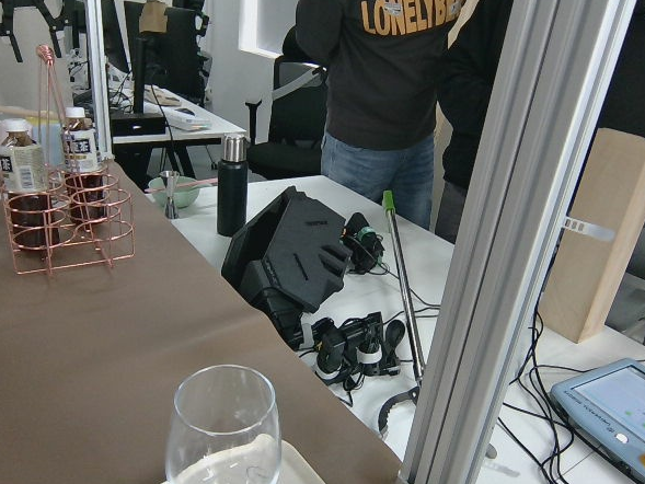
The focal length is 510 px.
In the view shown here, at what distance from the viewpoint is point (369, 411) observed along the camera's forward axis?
2.458 feet

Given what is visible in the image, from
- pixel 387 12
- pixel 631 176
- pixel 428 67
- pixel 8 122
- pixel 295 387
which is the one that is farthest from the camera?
pixel 428 67

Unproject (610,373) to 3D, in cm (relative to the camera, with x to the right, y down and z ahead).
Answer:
(48.6, 22.3, 84.3)

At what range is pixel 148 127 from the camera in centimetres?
201.9

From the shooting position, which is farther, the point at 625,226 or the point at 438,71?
the point at 438,71

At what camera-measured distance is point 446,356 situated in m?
0.421

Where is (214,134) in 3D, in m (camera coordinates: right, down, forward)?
(-0.460, -0.458, 2.161)

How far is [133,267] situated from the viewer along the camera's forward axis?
85.7 cm

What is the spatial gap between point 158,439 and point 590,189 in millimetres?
808

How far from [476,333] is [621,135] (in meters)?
0.644

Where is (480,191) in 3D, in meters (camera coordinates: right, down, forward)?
(0.113, -0.036, 0.361)

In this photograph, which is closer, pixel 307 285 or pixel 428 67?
pixel 307 285

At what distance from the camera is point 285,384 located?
63.2 centimetres

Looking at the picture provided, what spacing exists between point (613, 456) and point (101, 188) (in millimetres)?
924

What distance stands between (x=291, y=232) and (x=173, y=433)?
605 mm

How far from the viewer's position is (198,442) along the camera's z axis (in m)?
0.300

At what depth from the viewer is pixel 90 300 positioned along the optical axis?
29.79 inches

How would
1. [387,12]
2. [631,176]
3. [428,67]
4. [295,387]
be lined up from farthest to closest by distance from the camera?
[428,67] → [387,12] → [631,176] → [295,387]

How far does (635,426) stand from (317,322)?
0.508 m

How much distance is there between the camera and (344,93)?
4.914ft

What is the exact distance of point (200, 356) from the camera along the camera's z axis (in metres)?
0.665

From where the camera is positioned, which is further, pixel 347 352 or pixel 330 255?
pixel 330 255

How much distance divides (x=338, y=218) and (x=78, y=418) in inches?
23.29
